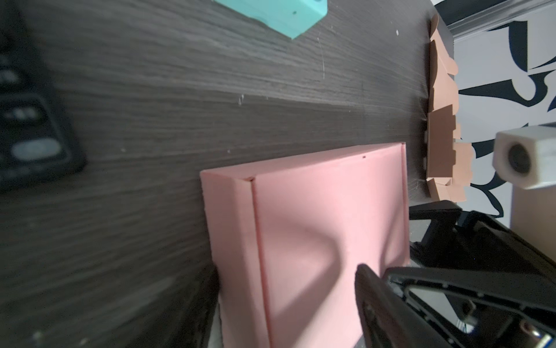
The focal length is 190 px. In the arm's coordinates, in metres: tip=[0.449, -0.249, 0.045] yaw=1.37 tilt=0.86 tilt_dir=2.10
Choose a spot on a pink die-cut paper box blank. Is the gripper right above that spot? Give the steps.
Pink die-cut paper box blank: at (307, 215)
Spot straight below the gripper: (283, 278)
Error right in the picture ≈ 0.001 m
Error up in the picture ≈ 0.030 m
Picture right, in the arm's axes = (cos(yaw), sin(yaw)) = (cos(1.37), sin(1.37)) = (0.199, 0.980)
Picture up, in the arm's axes = (-sin(yaw), cos(yaw)) = (-0.980, 0.199)
Move = error right × picture right + error up × picture up = 0.001 × (0.199, 0.980) + 0.030 × (-0.980, 0.199) = (-0.029, 0.007) m
Goal = tip + move = (0.449, -0.249) + (-0.029, 0.007) = (0.420, -0.242) m
Distance to move = √((-0.029)² + 0.007²) = 0.030 m
Lined up (within 0.02 m)? 0.030 ≥ 0.02, so no
